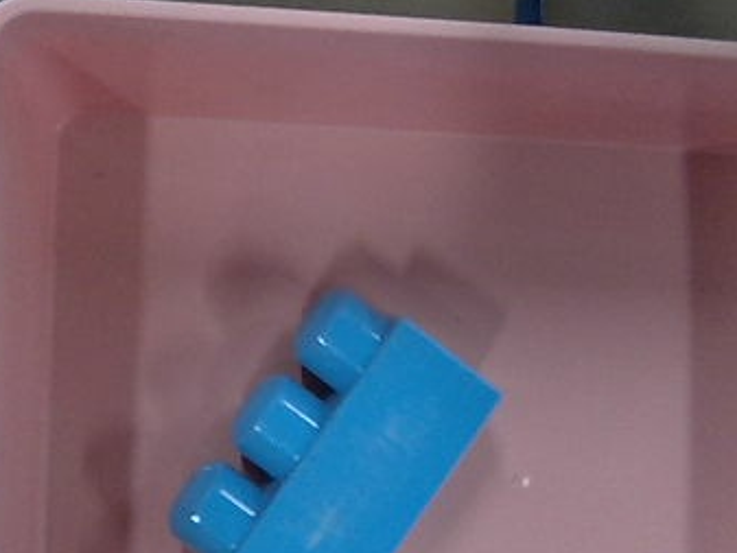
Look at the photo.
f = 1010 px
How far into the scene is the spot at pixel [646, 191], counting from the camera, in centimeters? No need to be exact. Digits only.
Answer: 35
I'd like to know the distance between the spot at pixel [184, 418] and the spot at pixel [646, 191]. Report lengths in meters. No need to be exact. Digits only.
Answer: 0.17
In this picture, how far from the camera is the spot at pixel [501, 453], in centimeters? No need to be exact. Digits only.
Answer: 34
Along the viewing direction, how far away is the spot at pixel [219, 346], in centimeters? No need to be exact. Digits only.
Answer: 32
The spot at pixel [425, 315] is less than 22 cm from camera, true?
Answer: No.
